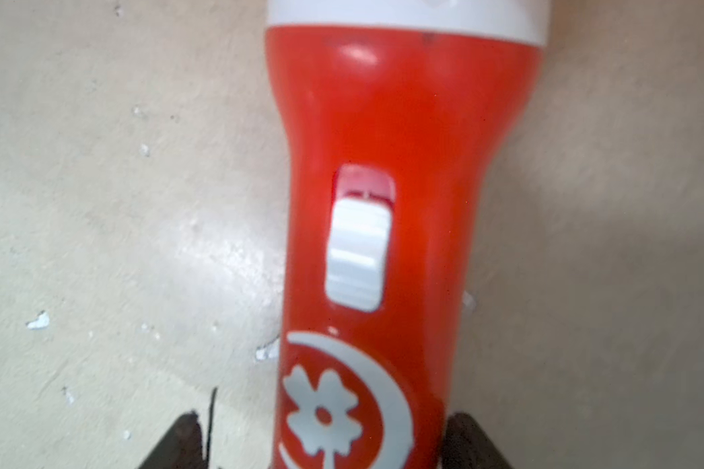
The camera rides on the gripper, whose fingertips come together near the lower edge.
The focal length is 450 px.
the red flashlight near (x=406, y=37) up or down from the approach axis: up
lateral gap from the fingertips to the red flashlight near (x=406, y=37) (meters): right by 0.012
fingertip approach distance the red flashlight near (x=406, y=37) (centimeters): 0.7
